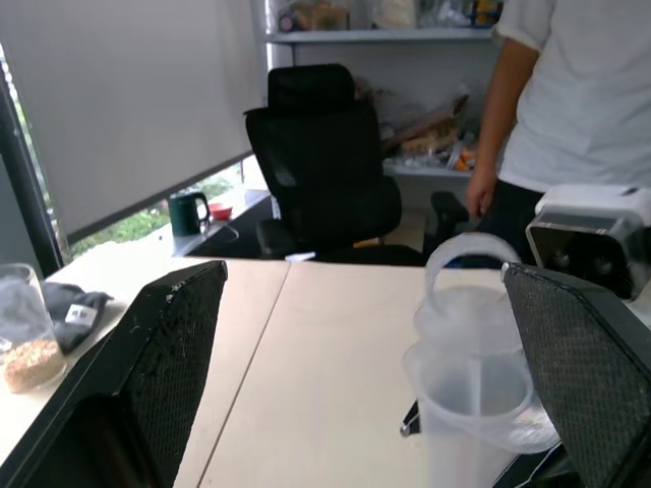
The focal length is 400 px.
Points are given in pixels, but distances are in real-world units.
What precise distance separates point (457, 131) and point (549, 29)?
68.4 centimetres

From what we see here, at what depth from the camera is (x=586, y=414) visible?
7.0cm

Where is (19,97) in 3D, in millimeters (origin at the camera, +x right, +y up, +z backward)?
(-582, 283, -743)

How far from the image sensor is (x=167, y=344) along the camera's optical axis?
0.07m

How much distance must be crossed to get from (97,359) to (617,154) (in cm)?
99.1

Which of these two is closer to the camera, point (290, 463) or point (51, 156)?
point (290, 463)

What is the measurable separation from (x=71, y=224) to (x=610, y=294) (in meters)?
1.01

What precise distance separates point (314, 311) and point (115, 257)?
0.36 metres

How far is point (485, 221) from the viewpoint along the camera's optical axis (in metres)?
0.93

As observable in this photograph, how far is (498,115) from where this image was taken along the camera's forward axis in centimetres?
88.4

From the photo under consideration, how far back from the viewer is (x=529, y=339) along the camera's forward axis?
0.297ft

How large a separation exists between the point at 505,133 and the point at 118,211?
947 millimetres

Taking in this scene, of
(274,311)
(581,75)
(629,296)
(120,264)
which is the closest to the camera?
(629,296)

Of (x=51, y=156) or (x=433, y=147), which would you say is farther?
(x=433, y=147)

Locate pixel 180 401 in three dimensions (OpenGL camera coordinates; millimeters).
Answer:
(-26, -28, -71)

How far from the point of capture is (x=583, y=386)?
71 mm

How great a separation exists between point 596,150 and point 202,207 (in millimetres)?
1204

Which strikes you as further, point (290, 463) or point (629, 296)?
point (290, 463)

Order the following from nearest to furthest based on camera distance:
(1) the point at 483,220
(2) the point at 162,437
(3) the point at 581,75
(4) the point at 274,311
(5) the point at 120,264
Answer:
(2) the point at 162,437
(4) the point at 274,311
(5) the point at 120,264
(3) the point at 581,75
(1) the point at 483,220

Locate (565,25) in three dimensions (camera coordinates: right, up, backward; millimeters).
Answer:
(474, 442, -789)

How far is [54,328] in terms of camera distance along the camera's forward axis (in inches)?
17.56

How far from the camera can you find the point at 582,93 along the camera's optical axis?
0.79 meters

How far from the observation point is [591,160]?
2.690 ft
